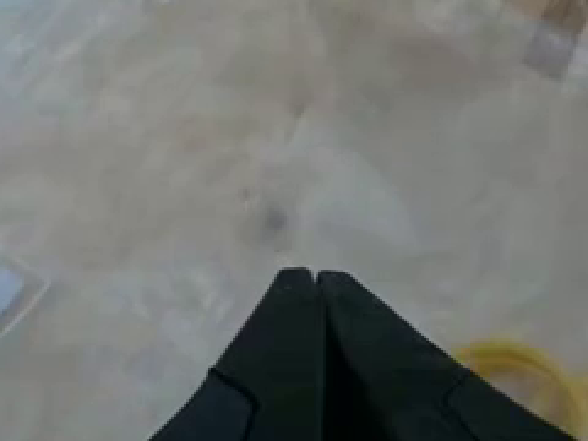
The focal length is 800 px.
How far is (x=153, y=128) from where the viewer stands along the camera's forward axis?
0.147 metres

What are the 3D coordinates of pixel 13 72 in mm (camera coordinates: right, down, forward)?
(-54, -28, 147)

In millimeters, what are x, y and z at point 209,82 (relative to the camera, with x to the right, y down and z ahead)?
(-17, -27, 154)

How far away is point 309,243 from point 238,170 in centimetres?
1.9

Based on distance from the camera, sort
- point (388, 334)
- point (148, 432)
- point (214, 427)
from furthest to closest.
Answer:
1. point (148, 432)
2. point (388, 334)
3. point (214, 427)

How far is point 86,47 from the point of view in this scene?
152mm

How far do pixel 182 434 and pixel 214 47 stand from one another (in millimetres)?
109

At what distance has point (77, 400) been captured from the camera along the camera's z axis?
0.124 meters

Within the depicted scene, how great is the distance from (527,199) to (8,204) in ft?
0.318

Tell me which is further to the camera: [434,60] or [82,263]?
[434,60]

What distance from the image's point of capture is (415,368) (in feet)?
0.249

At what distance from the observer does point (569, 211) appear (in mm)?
157

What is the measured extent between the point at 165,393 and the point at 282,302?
4.4 cm

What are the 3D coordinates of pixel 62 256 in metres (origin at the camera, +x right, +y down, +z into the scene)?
(-0.039, 0.006, 0.133)

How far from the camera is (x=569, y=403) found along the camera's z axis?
14.0 cm

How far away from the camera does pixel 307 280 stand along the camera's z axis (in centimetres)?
10.0

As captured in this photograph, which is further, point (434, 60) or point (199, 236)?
point (434, 60)

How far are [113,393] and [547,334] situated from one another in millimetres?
76

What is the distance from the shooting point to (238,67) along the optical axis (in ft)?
0.514

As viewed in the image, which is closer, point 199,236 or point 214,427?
point 214,427

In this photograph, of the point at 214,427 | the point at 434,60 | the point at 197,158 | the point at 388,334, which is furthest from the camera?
the point at 434,60

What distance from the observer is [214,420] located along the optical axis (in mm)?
65

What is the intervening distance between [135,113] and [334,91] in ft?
0.131
